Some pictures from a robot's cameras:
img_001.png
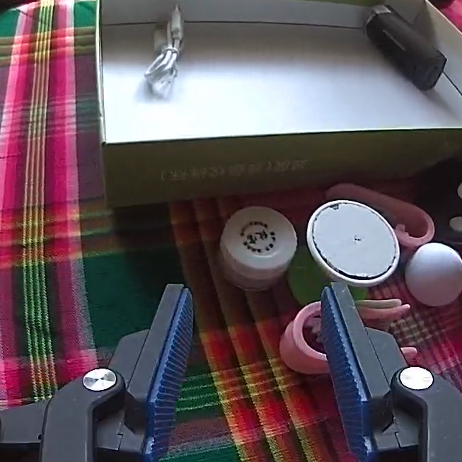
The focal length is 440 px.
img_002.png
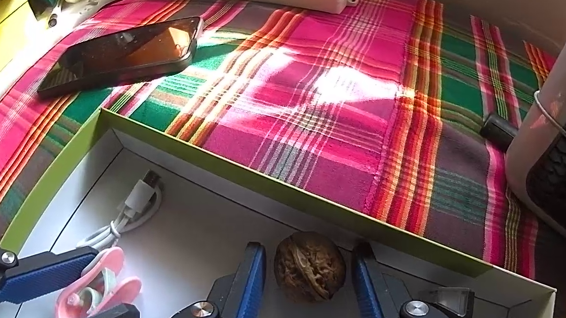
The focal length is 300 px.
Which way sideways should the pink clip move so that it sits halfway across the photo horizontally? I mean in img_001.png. Left.
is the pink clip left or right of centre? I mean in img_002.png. Left.
